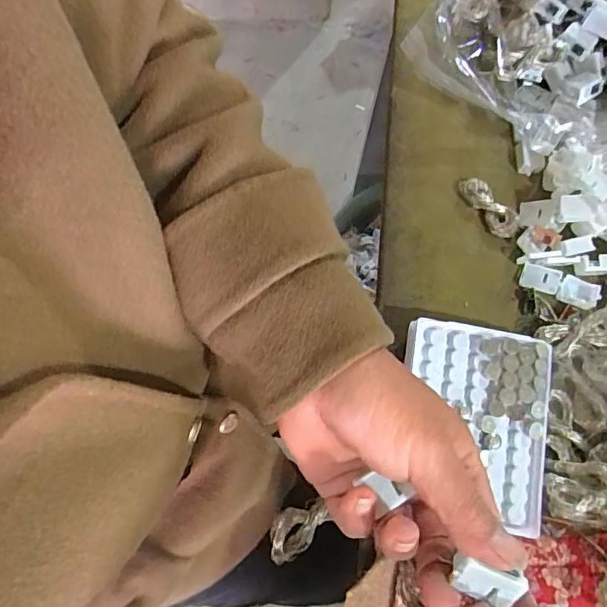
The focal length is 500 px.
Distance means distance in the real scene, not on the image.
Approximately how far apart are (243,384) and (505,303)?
0.680 ft

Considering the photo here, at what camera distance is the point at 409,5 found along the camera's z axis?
435 mm

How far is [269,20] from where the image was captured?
1247 mm

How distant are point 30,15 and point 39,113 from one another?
29 mm

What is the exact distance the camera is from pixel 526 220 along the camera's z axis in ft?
1.270

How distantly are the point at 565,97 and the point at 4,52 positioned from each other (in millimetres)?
392

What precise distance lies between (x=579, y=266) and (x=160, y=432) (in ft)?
1.044

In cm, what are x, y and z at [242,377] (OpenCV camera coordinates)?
(-4.6, 5.5, 37.8)

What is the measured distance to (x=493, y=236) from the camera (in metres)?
0.391

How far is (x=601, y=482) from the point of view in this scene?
33.2 centimetres

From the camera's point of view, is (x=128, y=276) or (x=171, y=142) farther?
(x=171, y=142)

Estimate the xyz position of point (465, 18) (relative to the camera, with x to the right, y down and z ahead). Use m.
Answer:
(0.128, -0.226, 0.399)

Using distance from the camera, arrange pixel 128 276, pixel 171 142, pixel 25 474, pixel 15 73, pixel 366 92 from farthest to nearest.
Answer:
pixel 366 92 > pixel 171 142 > pixel 128 276 > pixel 25 474 > pixel 15 73

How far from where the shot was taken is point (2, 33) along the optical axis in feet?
0.485

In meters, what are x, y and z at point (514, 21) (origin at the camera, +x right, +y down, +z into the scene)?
(0.164, -0.219, 0.392)

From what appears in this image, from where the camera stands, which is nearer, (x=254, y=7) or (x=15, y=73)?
(x=15, y=73)

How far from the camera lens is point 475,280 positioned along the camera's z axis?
382mm

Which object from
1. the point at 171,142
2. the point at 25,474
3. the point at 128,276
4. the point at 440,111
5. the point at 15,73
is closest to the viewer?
the point at 15,73

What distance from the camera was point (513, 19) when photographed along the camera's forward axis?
39.5cm

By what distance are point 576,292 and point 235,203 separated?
27.5cm

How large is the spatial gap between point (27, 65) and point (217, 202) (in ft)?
0.316

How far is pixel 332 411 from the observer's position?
217mm

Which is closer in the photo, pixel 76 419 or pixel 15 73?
pixel 15 73
